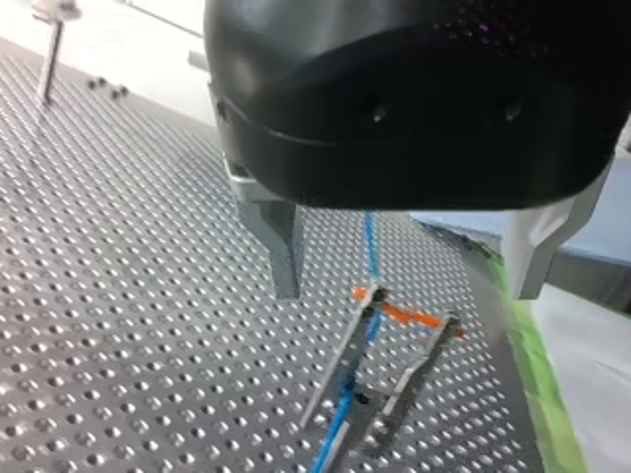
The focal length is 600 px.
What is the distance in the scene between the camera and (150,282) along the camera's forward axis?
0.450 meters

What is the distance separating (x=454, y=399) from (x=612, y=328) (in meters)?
0.420

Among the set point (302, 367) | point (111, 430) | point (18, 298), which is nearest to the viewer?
point (111, 430)

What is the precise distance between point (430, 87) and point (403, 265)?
0.602m

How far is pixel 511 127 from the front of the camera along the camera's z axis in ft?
0.261

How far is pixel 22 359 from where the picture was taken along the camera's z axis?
0.339m

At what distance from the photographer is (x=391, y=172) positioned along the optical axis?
0.086m

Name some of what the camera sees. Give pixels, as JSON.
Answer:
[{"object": "orange-tipped clip", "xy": [407, 318]}]

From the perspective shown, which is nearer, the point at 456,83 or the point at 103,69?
the point at 456,83

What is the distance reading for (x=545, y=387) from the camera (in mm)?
538

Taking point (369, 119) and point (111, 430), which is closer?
point (369, 119)

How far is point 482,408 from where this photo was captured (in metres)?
0.466

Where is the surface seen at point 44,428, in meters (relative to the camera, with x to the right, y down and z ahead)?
(-0.135, 0.096, 0.309)

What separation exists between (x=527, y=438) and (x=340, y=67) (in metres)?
0.448

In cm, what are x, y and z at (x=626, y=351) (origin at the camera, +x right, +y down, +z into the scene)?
(38.9, 14.5, 72.3)

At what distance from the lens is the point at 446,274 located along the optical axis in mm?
694

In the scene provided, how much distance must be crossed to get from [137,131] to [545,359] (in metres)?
0.517

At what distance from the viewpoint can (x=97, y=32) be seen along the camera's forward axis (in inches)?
35.83
